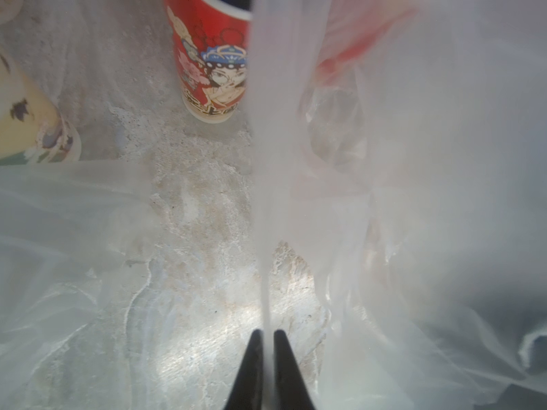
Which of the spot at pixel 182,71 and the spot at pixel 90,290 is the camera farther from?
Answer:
The spot at pixel 90,290.
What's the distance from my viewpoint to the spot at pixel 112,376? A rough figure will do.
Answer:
21 centimeters.
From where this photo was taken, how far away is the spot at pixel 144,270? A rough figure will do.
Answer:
22 centimeters.
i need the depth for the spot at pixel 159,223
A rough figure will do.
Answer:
23 centimeters.
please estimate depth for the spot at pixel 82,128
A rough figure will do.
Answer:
21 centimeters.
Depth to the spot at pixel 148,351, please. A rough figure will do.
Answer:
22 centimeters.
